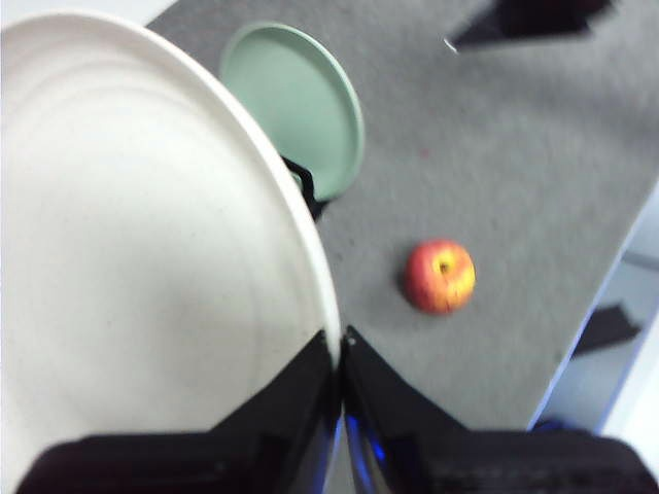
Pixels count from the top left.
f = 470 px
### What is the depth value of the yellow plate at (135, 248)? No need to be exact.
17 centimetres from the camera.

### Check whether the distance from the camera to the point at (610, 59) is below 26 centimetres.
nope

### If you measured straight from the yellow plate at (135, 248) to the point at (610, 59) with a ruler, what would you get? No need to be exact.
I'd say 70 centimetres.

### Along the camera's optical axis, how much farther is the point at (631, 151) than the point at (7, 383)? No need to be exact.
37 centimetres more distance.

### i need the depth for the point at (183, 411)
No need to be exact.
Approximately 17 centimetres.

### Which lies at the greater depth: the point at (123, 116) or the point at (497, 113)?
the point at (497, 113)

